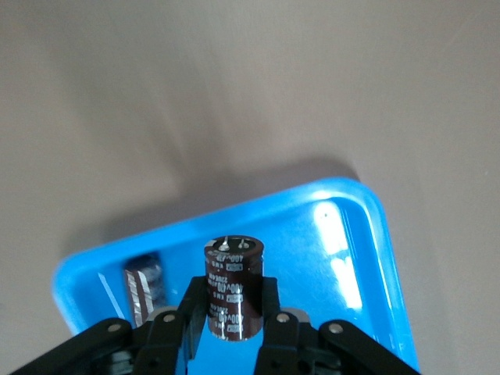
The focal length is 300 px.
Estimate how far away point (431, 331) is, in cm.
27.2
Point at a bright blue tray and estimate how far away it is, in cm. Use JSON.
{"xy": [312, 250], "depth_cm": 25.2}
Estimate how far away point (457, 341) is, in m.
0.274
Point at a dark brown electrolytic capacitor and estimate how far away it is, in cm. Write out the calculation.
Pixel: (233, 285)
Opposite edges: (234, 235), (234, 341)
Apparent span = 341 - 235 = 106 px
True span ~ 5.2 cm
Distance = focal length * true span / apparent span = 300 * 5.2 / 106 = 14.7 cm
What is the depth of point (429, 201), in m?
0.241
